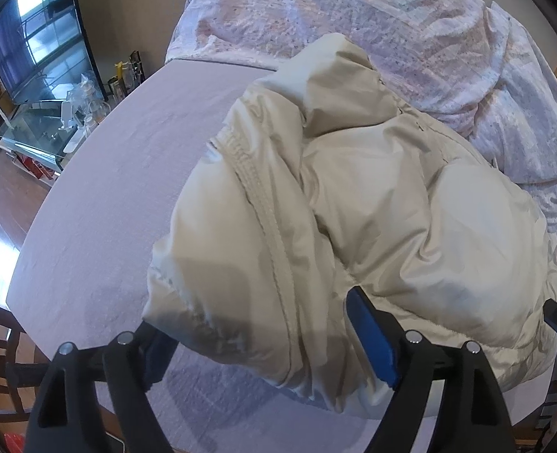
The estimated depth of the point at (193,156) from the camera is 22 centimetres.
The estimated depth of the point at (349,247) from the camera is 12 centimetres.
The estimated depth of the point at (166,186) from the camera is 20 centimetres.
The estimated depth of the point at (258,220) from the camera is 10 centimetres.
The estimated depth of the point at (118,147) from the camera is 22 centimetres.
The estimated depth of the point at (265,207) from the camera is 10 centimetres.
